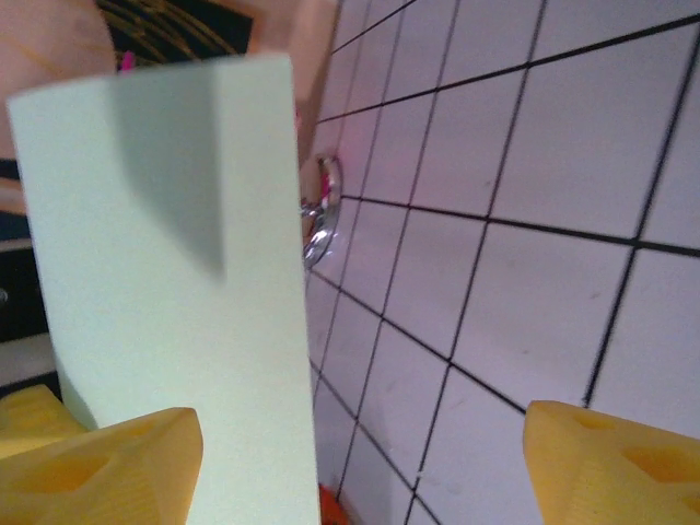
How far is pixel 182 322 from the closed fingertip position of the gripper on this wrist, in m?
0.064

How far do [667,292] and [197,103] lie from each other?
0.635ft

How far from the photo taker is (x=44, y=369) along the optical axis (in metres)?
0.182

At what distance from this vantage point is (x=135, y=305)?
0.129 meters

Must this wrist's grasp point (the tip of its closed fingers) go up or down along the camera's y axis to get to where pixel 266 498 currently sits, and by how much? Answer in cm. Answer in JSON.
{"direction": "down", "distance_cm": 3.9}

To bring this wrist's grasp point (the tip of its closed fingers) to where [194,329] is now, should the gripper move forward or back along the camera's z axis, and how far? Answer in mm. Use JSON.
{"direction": "forward", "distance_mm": 33}

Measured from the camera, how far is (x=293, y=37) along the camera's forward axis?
67.0 centimetres

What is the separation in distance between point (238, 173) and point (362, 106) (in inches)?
16.41

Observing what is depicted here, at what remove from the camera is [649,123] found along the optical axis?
0.648ft

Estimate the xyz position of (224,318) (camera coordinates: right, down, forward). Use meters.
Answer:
(-0.036, 0.015, 0.124)

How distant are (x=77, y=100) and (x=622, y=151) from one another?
0.741 feet

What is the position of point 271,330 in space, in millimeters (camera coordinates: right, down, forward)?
(-23, 18, 125)

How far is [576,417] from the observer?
0.079m

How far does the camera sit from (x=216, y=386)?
0.422 ft

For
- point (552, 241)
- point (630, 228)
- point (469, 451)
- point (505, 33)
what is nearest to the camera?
point (630, 228)

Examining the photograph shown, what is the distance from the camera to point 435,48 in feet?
1.227

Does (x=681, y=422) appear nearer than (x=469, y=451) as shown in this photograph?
Yes

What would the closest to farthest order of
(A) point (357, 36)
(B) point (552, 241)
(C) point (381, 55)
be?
(B) point (552, 241), (C) point (381, 55), (A) point (357, 36)

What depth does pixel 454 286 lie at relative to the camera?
12.01 inches

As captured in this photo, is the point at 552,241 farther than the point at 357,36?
No

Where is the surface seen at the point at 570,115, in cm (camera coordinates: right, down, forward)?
(12.2, -8.4, 23.7)

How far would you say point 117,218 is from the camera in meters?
0.124

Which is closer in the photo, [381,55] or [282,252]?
[282,252]

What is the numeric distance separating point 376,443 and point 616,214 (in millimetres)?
259

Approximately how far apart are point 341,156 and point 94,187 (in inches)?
16.87

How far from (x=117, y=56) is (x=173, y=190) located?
599mm

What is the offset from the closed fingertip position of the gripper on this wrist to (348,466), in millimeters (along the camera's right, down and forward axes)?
(-3, 152, 309)
